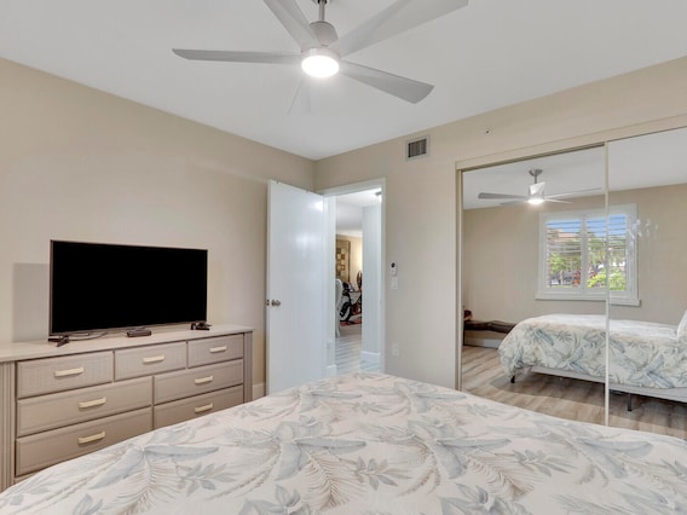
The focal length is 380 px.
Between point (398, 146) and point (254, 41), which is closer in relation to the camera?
point (254, 41)

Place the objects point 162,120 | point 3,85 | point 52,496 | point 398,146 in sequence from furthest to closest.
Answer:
1. point 398,146
2. point 162,120
3. point 3,85
4. point 52,496

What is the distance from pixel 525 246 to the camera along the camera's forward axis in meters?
3.30

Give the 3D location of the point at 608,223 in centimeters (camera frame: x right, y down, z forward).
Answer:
(185, -24, 264)

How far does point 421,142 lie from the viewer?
355 centimetres

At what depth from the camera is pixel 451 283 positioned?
331 centimetres

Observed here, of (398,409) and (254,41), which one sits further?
(254,41)

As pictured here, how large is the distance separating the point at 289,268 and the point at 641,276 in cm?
290

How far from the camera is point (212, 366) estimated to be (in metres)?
2.89

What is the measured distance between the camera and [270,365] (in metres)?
3.68

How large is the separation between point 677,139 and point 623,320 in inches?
47.4

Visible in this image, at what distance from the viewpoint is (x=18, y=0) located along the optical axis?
1.85m

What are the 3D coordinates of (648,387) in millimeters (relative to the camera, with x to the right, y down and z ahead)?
(2031, 865, 2524)

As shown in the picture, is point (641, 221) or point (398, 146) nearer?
point (641, 221)

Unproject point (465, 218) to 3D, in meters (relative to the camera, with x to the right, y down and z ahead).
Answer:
(1.10, -0.36, 3.42)

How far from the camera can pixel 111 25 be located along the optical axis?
204 cm

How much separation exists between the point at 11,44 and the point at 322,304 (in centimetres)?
325

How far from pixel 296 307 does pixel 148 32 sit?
267cm

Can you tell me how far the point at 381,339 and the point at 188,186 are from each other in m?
2.31

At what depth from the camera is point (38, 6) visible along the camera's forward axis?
75.0 inches

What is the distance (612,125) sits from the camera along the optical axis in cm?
258

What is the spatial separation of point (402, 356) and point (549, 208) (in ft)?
6.02

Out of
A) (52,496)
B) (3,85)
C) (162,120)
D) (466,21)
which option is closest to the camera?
(52,496)
